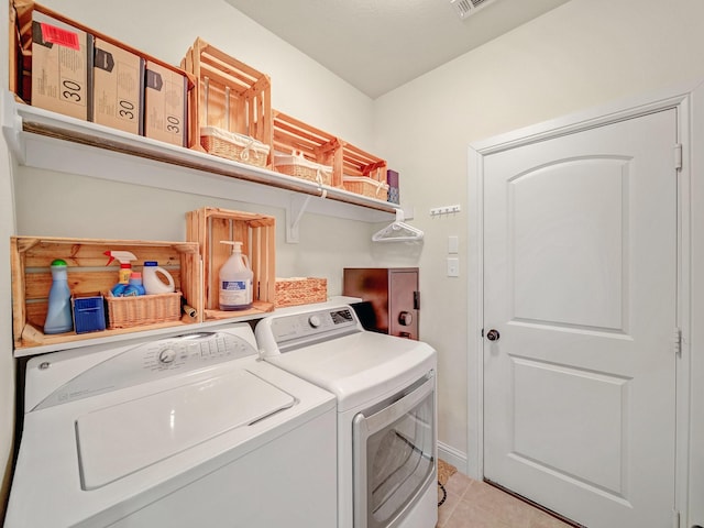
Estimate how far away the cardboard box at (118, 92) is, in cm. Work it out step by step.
Endpoints: (119, 47), (116, 129)
Real size: about 28.0 cm
Size in the image = sqrt((119 - 116)^2 + (129 - 47)^2) = 82 px
Focal length: about 290 px
Distance = focal length * real size / size in the image = 290 * 28.0 / 82 = 99.0 cm
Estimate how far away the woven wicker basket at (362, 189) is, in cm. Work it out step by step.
Endpoints: (342, 180), (387, 192)
Real size: about 30.8 cm
Size in the image = sqrt((387 - 342)^2 + (192 - 180)^2) = 47 px
Distance = focal length * real size / size in the image = 290 * 30.8 / 47 = 190.0 cm
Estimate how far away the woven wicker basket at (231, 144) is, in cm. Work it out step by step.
Endpoints: (200, 136), (268, 156)
Real size: about 31.0 cm
Size in the image = sqrt((268 - 200)^2 + (156 - 136)^2) = 71 px
Distance = focal length * real size / size in the image = 290 * 31.0 / 71 = 126.6 cm
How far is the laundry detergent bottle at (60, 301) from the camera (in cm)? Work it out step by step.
Endpoints: (58, 258), (58, 334)
Real size: about 25.2 cm
Size in the image = 334 - 258 = 76 px
Distance = focal length * real size / size in the image = 290 * 25.2 / 76 = 96.2 cm
